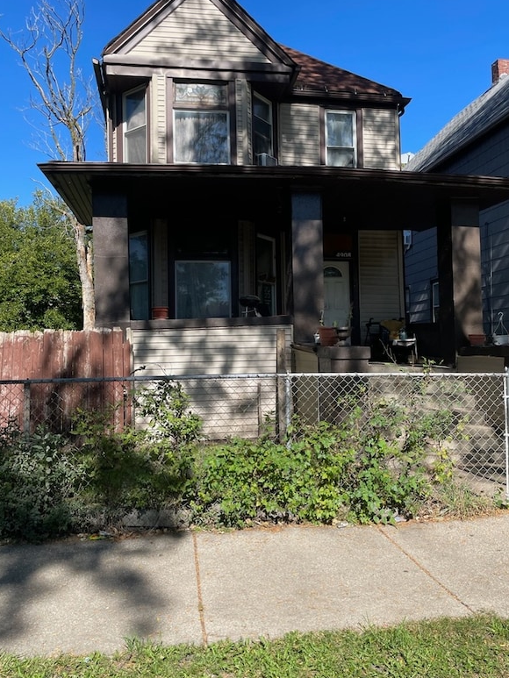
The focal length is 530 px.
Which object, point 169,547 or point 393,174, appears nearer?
point 169,547

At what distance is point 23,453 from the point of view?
4675 mm

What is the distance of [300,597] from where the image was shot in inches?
131

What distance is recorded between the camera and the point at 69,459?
15.4ft

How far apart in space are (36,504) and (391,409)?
3226 mm

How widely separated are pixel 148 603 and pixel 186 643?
0.58 m

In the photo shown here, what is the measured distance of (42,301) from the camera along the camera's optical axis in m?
22.3

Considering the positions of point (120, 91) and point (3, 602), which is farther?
point (120, 91)

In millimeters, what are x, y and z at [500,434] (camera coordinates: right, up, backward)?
(3301, -1284, -7095)

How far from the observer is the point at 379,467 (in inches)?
186

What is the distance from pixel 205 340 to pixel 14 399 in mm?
3231

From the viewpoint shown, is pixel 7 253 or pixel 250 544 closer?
pixel 250 544

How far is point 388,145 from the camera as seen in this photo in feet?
41.6

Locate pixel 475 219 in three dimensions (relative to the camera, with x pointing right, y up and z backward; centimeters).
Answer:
(406, 219, -977)

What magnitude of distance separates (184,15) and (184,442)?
32.8 feet

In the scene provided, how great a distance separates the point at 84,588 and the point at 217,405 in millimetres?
5667

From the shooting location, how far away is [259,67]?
11000 mm

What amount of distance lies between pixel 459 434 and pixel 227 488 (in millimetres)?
2247

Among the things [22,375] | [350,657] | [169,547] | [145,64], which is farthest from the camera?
[145,64]

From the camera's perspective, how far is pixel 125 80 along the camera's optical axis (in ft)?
35.5

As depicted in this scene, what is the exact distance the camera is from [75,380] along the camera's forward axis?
195 inches

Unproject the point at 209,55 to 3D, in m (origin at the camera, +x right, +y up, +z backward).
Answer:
(-0.93, 5.86, -11.08)

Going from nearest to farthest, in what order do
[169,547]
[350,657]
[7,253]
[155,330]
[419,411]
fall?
1. [350,657]
2. [169,547]
3. [419,411]
4. [155,330]
5. [7,253]
